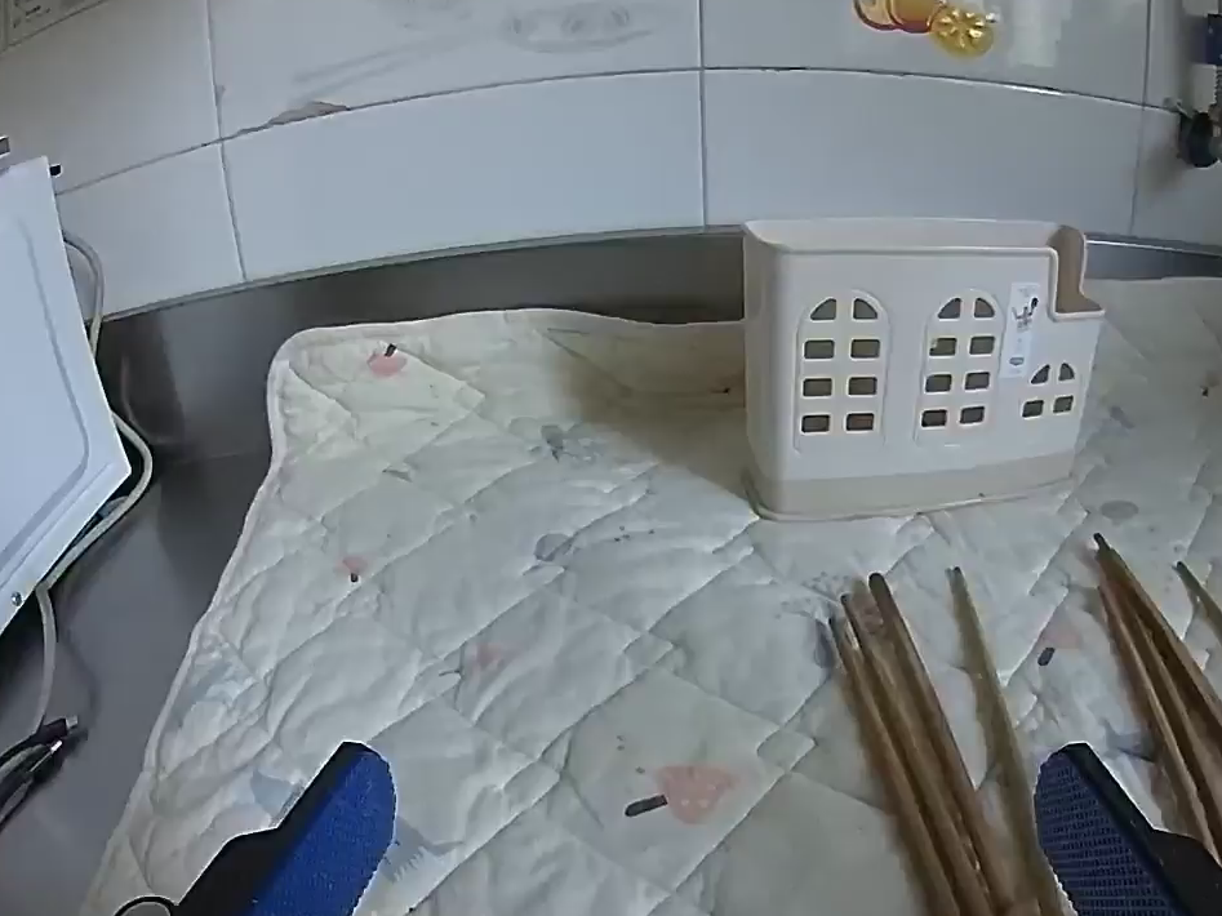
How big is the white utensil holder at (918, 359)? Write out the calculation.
Real size ≈ 15.4 cm
Edge pixels: (923, 219), (923, 510)
Size in pixels = 510 - 219 = 291 px
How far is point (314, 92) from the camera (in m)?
0.418
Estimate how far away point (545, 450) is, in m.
0.480
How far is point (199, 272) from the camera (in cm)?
46.8
